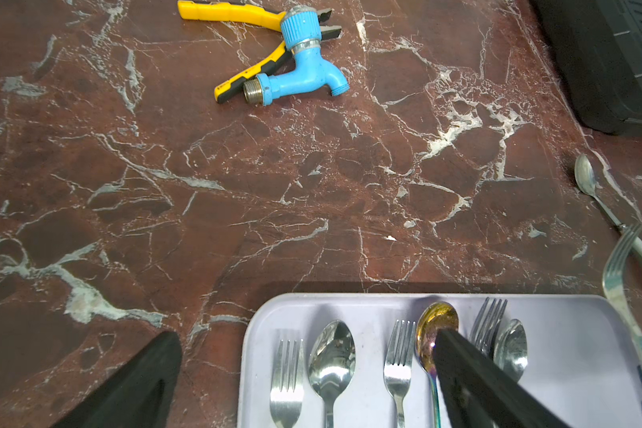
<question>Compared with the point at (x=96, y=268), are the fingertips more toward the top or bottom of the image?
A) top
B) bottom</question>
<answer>B</answer>
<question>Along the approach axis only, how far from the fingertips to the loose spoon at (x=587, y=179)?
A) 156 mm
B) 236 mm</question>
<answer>B</answer>
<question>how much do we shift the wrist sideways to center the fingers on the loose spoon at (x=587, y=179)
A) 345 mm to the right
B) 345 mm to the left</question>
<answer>A</answer>
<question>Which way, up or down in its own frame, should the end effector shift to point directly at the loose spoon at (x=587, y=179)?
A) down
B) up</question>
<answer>A</answer>
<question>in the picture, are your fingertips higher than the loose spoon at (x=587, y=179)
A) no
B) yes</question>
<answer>A</answer>
